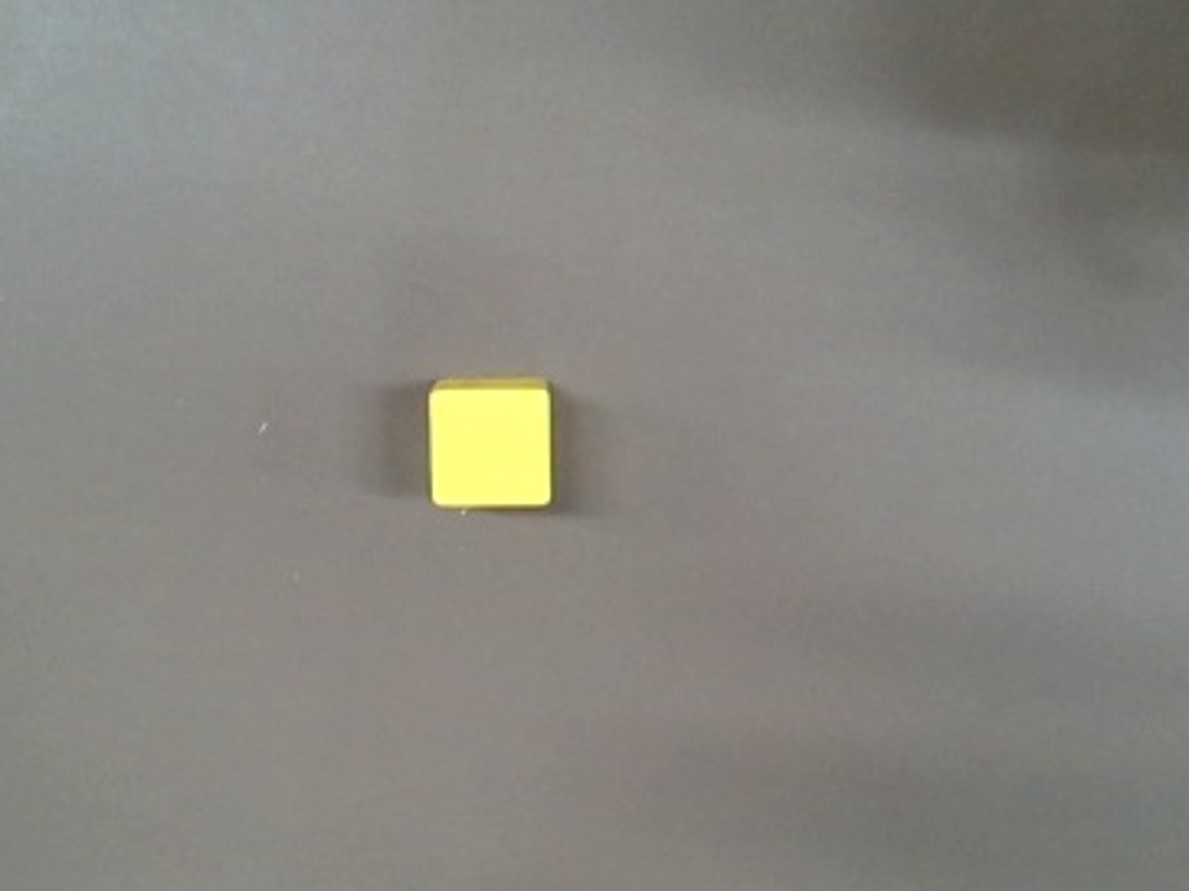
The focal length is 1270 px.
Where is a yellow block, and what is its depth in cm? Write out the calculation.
Position in the image: (492, 424)
Edges: (491, 381), (491, 506)
Apparent size = 506 - 381 = 125 px
Actual size ≈ 5.2 cm
Depth = focal length * actual size / apparent size = 1270 * 5.2 / 125 = 52.8 cm
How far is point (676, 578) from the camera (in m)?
0.59
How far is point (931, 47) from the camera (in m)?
0.54
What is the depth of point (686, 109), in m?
0.55
